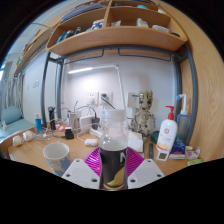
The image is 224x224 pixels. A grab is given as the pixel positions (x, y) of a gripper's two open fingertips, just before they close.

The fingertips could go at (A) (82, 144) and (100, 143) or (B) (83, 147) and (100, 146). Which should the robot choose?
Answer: A

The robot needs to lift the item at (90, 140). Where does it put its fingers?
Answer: [[83, 143], [99, 143]]

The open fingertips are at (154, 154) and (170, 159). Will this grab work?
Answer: Yes

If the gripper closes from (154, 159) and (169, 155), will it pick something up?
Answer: No

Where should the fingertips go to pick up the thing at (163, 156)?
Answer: [[155, 155], [168, 159]]

